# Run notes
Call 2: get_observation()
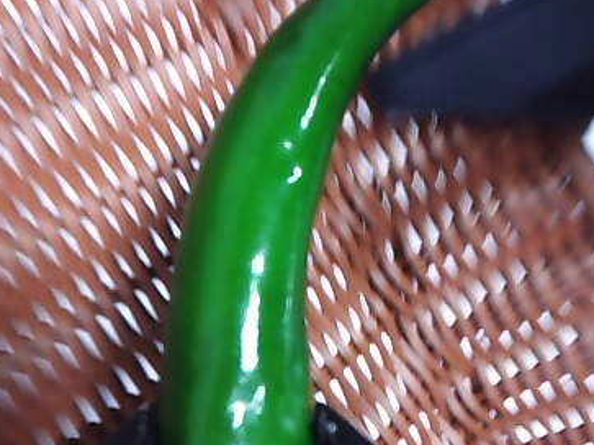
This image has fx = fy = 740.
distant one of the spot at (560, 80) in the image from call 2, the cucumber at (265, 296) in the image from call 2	The spot at (560, 80) in the image from call 2
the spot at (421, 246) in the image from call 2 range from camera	211 millimeters
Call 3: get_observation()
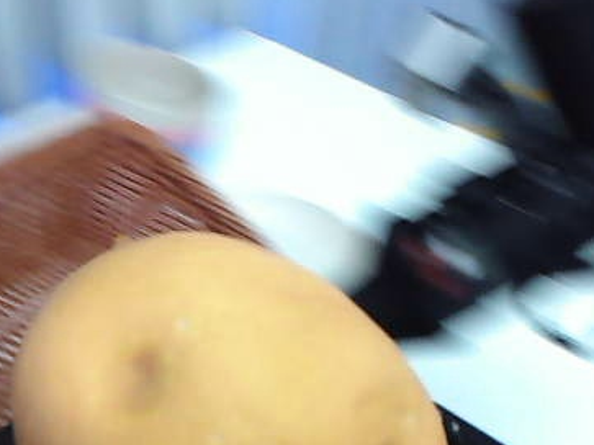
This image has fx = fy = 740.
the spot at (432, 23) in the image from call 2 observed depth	208 millimeters
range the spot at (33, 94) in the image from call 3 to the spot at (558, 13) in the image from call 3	735 millimeters
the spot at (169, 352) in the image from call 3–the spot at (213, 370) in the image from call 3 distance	6 millimeters
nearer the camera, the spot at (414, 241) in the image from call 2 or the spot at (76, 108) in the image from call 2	The spot at (76, 108) in the image from call 2
